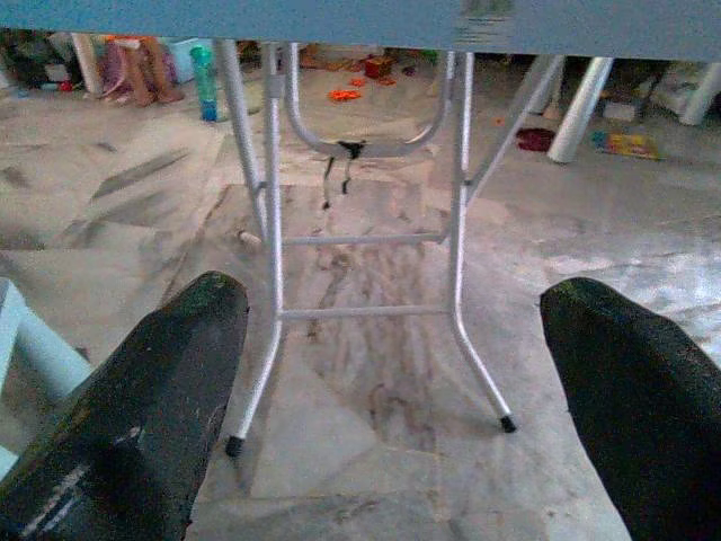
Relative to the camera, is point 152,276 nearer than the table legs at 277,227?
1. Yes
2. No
2
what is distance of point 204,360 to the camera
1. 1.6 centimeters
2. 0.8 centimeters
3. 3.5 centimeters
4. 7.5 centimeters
4
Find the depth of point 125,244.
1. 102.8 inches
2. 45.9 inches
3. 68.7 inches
2
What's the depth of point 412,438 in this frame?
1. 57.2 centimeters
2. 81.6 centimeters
2
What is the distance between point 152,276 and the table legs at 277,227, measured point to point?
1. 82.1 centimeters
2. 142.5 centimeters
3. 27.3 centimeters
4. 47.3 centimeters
4
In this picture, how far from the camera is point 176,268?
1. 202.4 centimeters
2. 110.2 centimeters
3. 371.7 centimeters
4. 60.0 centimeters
2
